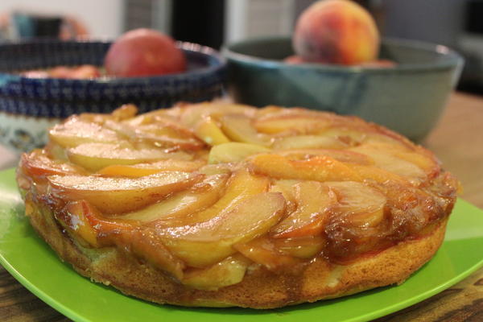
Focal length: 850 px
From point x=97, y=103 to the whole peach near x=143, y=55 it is 89 mm.
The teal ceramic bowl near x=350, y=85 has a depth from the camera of 686 mm.
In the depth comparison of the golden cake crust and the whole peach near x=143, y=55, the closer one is the golden cake crust.
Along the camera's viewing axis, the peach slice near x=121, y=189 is 472 mm out.
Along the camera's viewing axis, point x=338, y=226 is 460 mm out.
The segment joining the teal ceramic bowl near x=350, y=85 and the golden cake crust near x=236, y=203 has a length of 249 mm.
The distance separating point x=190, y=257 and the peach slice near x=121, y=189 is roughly 58 mm.
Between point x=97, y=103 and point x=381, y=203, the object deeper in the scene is point x=97, y=103.
